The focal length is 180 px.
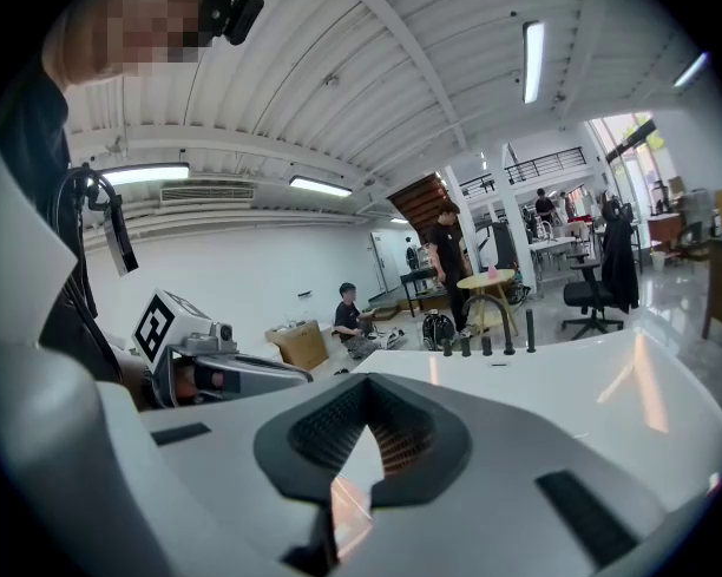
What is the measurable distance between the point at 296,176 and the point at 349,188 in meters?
1.102

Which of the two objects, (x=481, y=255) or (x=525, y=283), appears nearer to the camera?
(x=525, y=283)

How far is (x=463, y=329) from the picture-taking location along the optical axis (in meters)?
2.049

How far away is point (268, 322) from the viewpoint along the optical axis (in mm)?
2794

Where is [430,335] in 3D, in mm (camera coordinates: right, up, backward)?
(752, -521, -1833)

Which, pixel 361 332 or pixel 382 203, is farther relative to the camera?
pixel 382 203

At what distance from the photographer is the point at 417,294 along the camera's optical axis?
3.403 meters

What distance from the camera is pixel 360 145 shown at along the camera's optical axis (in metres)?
2.079

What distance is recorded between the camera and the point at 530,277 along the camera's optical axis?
2160 millimetres

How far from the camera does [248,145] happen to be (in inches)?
51.03

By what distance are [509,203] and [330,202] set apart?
337.1cm

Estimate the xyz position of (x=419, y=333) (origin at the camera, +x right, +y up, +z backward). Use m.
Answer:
(0.852, -0.662, -2.487)

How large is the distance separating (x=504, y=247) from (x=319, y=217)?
3.629 meters

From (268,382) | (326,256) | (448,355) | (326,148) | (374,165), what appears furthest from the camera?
(326,256)

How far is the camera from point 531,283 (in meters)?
2.162

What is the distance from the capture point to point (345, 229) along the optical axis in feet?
14.978

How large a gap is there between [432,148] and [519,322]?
118.19 inches

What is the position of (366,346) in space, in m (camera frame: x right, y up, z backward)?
(0.064, -0.728, -2.175)

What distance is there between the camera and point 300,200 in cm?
312.9

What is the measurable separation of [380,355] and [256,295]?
249.9cm

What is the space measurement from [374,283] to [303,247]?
90.21 inches

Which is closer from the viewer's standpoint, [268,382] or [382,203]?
[268,382]

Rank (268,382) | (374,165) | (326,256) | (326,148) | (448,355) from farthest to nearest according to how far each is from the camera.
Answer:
(326,256) → (374,165) → (326,148) → (448,355) → (268,382)
